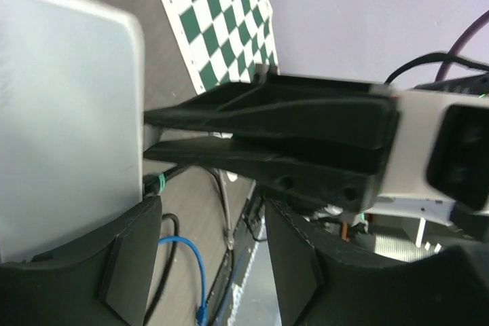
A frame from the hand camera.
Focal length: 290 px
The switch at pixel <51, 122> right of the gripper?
no

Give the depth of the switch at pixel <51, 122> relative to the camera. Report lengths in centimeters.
~8.1 centimetres

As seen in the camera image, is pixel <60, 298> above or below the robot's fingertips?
below

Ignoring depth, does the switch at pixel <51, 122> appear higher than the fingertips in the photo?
yes

